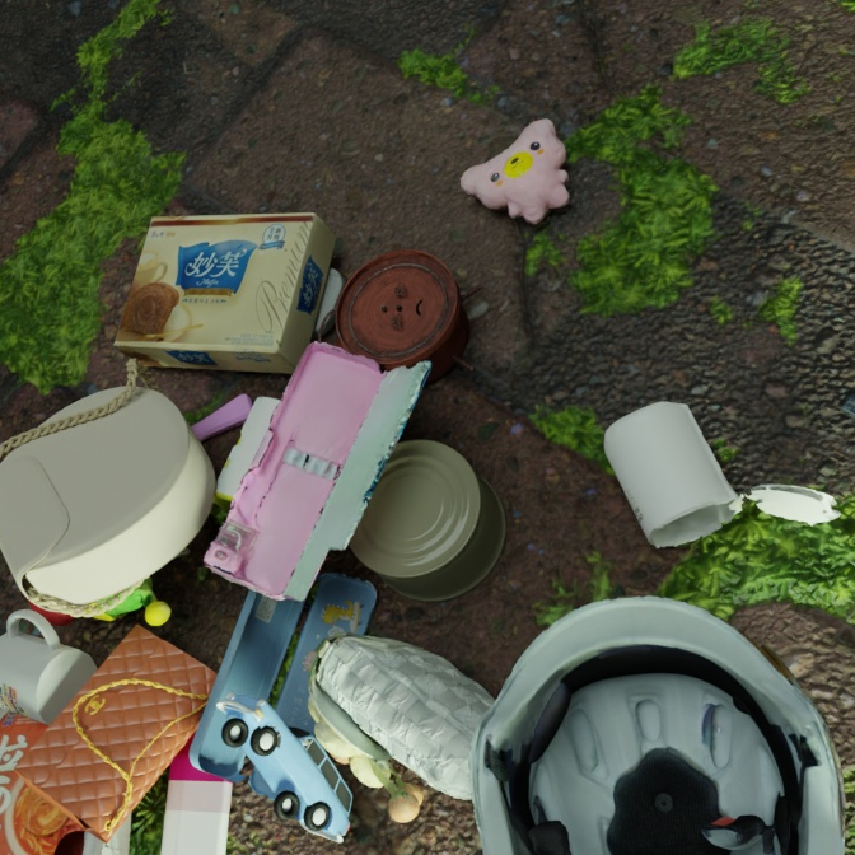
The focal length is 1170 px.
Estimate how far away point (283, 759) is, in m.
0.93
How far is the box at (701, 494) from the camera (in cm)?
91.8
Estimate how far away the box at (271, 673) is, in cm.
103.9
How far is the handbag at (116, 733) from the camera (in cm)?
105.0
